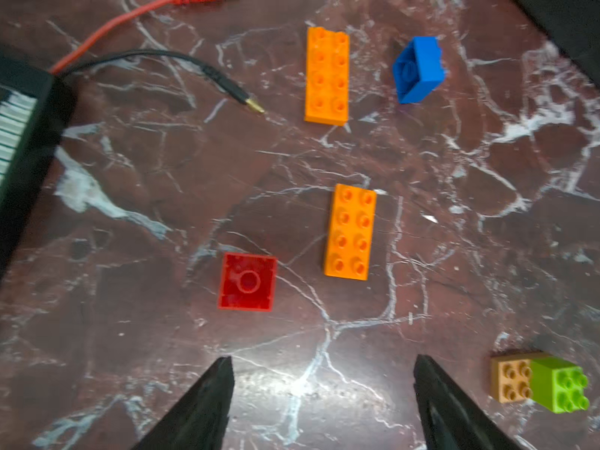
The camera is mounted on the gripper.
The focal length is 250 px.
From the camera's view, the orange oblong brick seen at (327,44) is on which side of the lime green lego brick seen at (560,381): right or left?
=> Left.
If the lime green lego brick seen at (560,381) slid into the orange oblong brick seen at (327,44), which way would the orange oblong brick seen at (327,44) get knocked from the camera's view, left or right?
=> Left.
